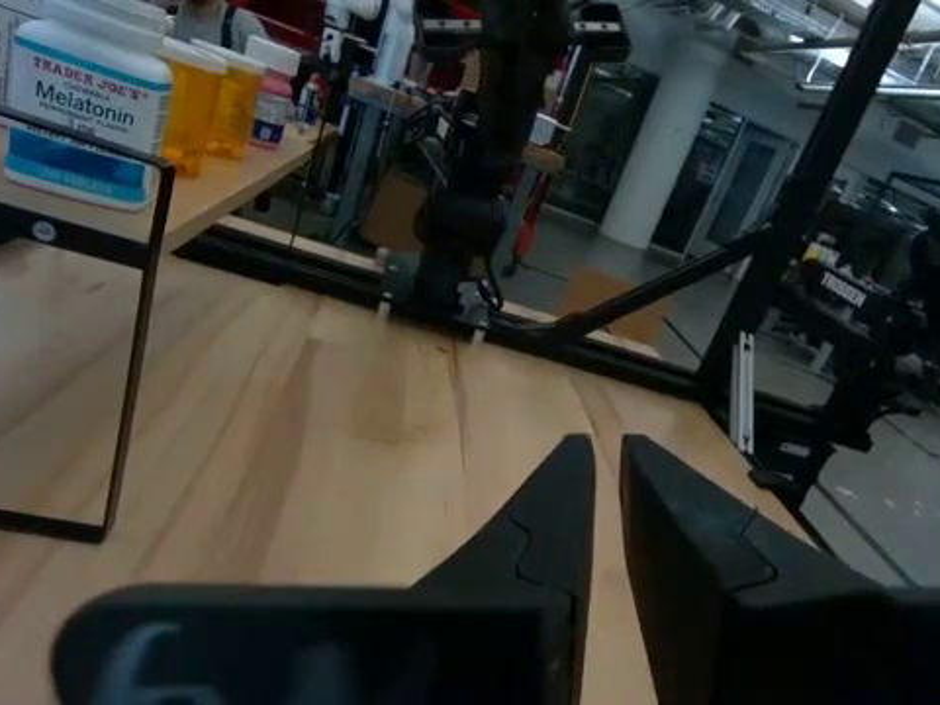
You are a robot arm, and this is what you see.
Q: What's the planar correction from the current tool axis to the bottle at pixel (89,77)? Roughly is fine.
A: 19 cm left, 8 cm up
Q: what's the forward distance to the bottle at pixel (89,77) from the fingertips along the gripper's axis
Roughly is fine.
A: 17 cm
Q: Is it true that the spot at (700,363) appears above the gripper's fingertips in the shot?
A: yes
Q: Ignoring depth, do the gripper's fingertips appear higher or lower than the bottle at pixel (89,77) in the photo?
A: lower
